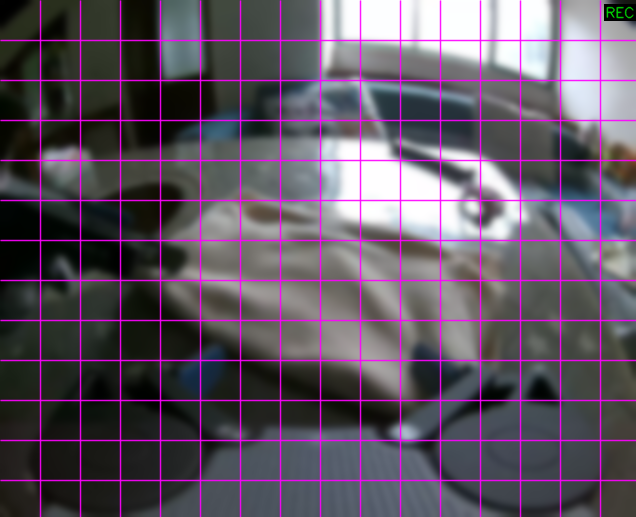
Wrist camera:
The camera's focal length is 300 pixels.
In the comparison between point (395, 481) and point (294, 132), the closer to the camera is point (395, 481).
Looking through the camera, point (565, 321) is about 18.6 cm away.
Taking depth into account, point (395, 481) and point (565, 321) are 24.6 cm apart.
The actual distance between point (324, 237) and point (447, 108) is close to 174.4 cm.
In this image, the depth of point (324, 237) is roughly 22.4 cm.
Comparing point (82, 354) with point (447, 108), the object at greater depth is point (447, 108).
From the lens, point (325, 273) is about 19.7 cm away.
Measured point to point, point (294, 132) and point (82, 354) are 142.6 cm apart.
